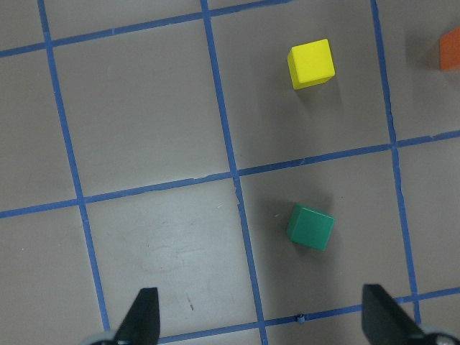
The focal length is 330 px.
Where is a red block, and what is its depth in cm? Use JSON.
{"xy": [449, 42], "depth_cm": 46.5}
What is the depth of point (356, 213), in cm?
50.7
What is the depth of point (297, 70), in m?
0.446
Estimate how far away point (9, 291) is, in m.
0.521
